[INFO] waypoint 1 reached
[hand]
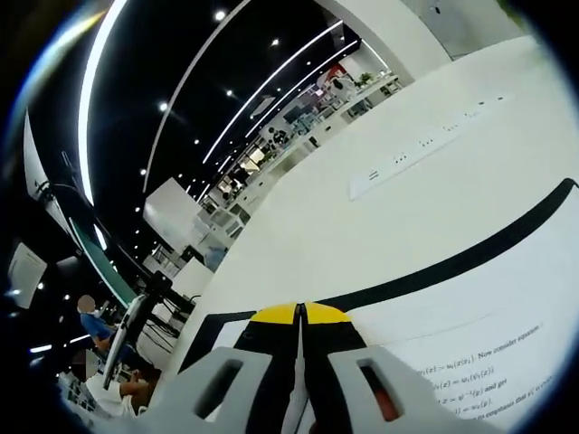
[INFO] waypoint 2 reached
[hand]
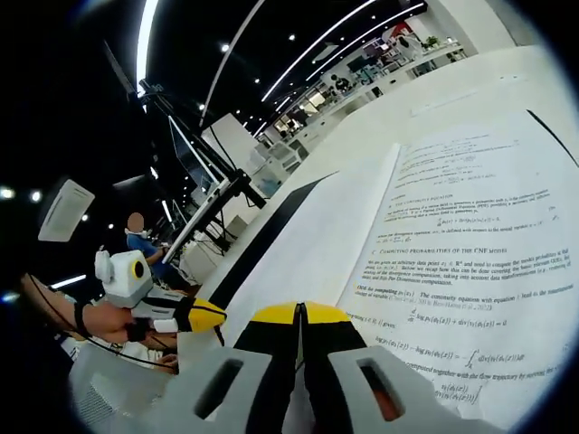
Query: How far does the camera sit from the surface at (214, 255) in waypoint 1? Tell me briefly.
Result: About 352.7 cm.
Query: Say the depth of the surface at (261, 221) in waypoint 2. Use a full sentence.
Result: The camera is 46.3 cm from the surface at (261, 221) in waypoint 2.
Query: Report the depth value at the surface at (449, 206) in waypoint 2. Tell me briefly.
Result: Maybe 9.9 cm.
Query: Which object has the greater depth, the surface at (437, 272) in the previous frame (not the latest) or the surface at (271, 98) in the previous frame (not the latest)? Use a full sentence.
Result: It would be the surface at (271, 98) in the previous frame (not the latest).
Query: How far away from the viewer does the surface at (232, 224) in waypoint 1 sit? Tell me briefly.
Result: Maybe 301.7 cm.
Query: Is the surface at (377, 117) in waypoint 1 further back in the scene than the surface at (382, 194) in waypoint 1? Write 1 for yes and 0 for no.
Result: 1
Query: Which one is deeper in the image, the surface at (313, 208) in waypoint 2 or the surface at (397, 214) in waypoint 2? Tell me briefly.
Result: The surface at (313, 208) in waypoint 2 is the farther one.
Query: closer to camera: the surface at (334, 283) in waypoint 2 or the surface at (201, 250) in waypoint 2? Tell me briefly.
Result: The surface at (334, 283) in waypoint 2, I think.
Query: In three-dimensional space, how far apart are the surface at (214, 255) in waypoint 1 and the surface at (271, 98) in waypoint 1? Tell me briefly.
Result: Best guess: 492.4 cm.
